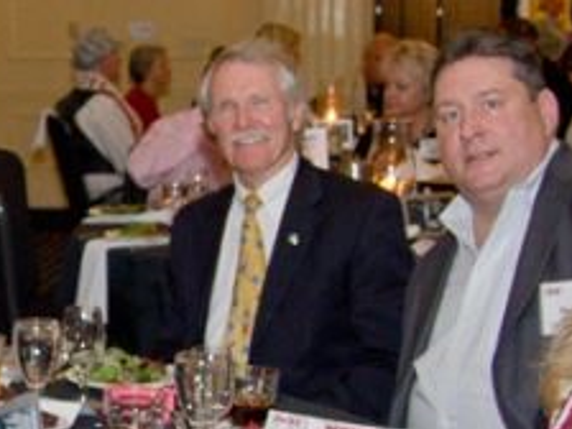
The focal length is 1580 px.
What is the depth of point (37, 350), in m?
2.781
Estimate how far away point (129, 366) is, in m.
2.877
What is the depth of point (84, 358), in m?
2.951
